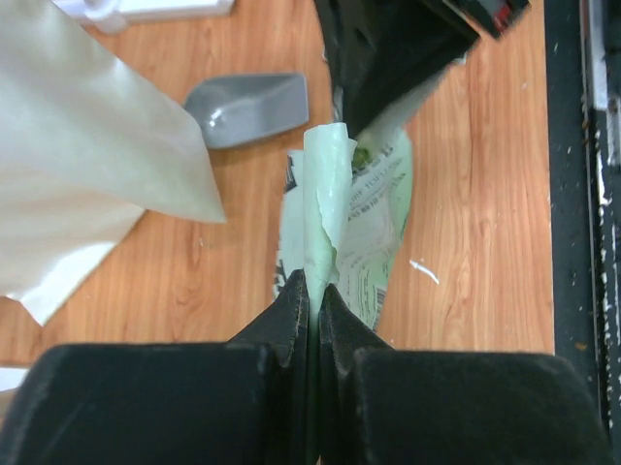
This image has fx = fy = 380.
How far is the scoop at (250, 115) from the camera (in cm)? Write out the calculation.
True size ≈ 7.0 cm
Edge pixels: (240, 74), (256, 139)
Size in the image = √((256 − 240)² + (139 − 74)²) = 67 px
Distance = focal length × true size ÷ size in the image = 380 × 7.0 ÷ 67 = 39.7 cm
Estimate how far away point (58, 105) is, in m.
0.22
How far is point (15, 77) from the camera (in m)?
0.20
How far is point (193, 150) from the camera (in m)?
0.35
